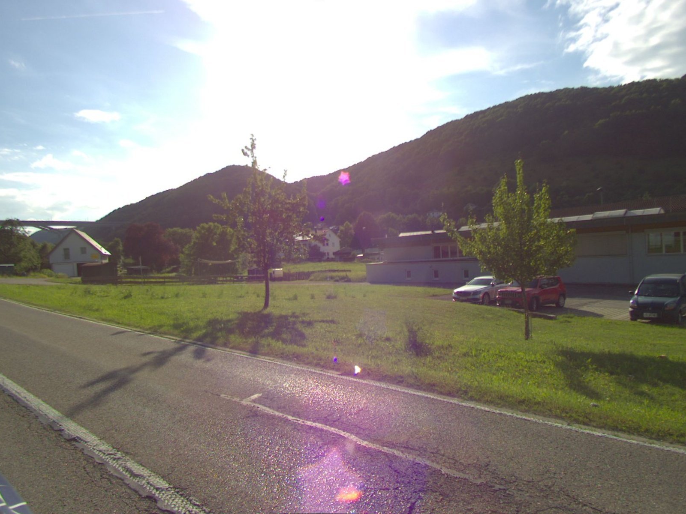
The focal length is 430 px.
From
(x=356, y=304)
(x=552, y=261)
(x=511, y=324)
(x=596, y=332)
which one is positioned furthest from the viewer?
(x=356, y=304)

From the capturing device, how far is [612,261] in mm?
32191

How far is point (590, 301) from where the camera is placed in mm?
25190

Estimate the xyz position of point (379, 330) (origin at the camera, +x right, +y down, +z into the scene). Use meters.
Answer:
(0.95, 1.88, 11.42)

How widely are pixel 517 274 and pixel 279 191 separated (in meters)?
10.1

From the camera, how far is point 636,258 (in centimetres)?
3110

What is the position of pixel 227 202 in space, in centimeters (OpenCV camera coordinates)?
(-479, -220, 1747)

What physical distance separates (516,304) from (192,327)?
1591cm

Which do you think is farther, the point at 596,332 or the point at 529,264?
the point at 596,332

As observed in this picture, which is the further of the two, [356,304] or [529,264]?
[356,304]

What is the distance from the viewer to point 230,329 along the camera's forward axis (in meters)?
11.1

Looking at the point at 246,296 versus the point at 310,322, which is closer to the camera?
the point at 310,322

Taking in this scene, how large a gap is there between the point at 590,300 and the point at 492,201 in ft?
59.7

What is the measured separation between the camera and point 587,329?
1635 centimetres

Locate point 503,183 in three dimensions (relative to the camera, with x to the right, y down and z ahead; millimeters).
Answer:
(4172, -1877, 11364)

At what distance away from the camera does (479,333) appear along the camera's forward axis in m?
12.3

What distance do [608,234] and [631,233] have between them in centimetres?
143

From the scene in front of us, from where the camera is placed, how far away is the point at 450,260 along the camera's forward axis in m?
41.7

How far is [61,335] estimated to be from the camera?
333 inches

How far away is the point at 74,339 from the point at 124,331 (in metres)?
1.05

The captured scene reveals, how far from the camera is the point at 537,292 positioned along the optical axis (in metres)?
21.2

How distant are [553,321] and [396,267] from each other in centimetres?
2663

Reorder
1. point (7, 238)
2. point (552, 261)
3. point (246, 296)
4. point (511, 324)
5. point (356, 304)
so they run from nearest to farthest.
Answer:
1. point (552, 261)
2. point (511, 324)
3. point (356, 304)
4. point (246, 296)
5. point (7, 238)
